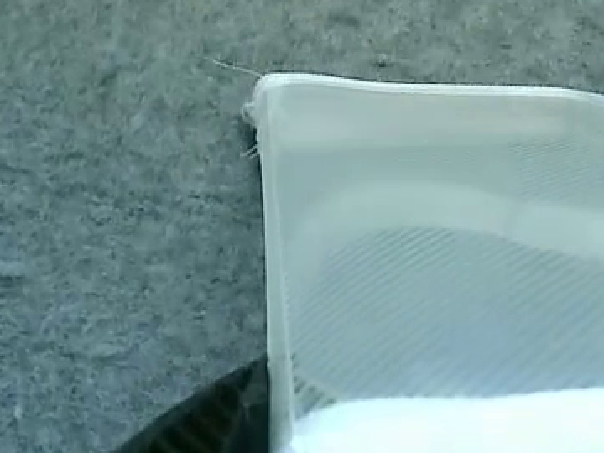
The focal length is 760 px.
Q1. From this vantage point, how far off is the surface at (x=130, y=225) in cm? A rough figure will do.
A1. around 28 centimetres

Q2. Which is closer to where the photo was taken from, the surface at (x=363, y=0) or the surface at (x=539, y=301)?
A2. the surface at (x=539, y=301)

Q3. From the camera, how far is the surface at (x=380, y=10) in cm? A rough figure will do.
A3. around 30 centimetres

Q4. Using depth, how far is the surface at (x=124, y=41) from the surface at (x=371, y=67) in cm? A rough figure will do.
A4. around 9 centimetres

